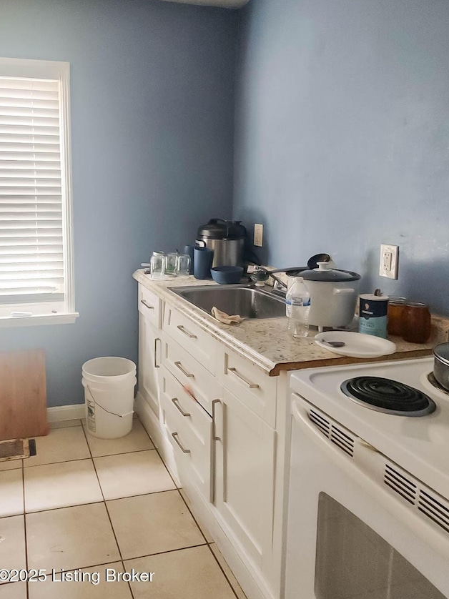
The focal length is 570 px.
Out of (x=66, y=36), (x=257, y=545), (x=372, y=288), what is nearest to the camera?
(x=257, y=545)

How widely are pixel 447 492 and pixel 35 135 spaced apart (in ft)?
9.33

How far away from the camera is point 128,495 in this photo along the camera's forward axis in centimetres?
261

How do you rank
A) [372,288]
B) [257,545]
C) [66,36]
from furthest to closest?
[66,36]
[372,288]
[257,545]

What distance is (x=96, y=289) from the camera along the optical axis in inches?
132

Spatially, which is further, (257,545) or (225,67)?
(225,67)

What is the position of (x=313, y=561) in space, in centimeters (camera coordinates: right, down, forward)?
(23, 67, 147)

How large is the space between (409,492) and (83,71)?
2820 millimetres

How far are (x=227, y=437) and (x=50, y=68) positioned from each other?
220 cm

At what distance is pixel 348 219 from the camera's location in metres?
2.34

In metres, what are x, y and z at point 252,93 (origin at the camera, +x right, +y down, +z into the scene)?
(0.16, -1.14, 3.18)

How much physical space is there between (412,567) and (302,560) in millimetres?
530

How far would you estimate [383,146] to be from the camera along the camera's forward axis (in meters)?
2.10

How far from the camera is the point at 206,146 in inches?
135

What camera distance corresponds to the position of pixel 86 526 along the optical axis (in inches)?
93.1

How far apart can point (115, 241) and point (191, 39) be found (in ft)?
4.05

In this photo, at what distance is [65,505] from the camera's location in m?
2.52

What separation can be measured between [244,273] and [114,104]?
3.92 feet

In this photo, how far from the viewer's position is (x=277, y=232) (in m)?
2.97

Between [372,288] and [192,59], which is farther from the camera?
[192,59]

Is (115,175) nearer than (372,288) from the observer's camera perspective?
No

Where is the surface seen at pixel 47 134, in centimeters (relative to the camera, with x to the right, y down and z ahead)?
(-97, -90, 314)

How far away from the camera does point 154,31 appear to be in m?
3.20
